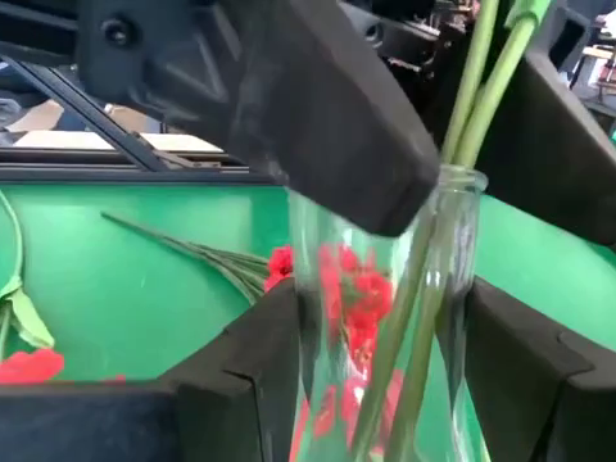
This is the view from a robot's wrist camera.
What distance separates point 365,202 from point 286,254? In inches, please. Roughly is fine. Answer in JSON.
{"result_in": 10}
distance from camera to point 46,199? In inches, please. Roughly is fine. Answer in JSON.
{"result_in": 18}
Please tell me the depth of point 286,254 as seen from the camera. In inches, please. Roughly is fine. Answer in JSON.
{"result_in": 12}
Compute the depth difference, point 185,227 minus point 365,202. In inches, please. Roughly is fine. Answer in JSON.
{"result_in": 14}
